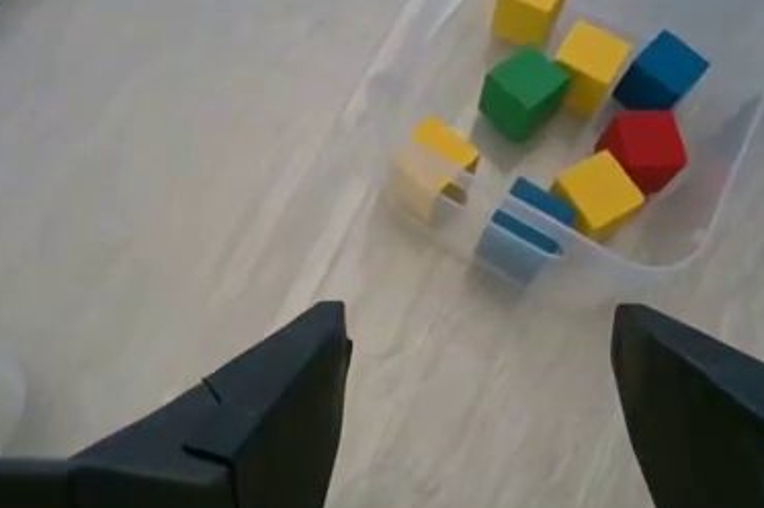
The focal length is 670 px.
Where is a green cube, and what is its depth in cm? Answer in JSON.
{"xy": [525, 82], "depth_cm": 31.4}
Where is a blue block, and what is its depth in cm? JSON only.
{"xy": [666, 70], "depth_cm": 32.2}
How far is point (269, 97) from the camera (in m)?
0.343
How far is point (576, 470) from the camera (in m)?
0.273
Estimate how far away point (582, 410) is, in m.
0.284
